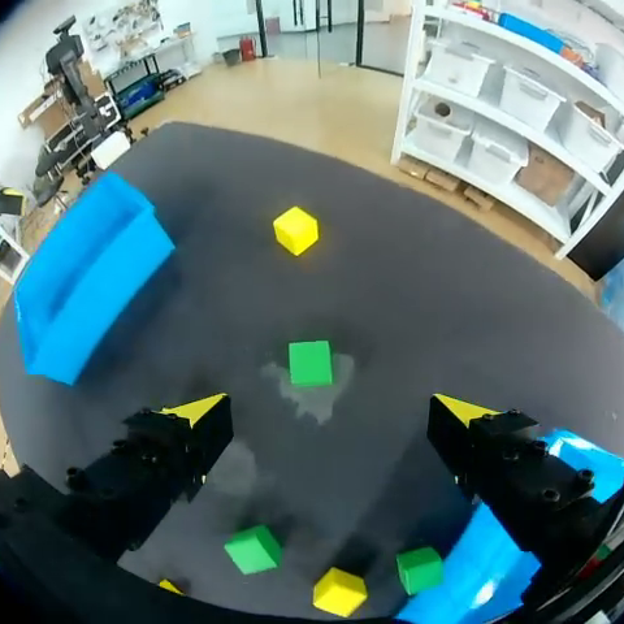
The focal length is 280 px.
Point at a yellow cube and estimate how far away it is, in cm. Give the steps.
Location: (295, 226)
Opposite edges: (281, 244), (310, 215)
Size in the image = √((310 − 281)² + (244 − 215)²) = 41 px
Physical size ≈ 3.9 cm
Distance = focal length × physical size ÷ size in the image = 280 × 3.9 ÷ 41 = 26.6 cm
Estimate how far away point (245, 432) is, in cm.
19.3
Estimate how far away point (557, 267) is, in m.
1.14
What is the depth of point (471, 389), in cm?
21.0
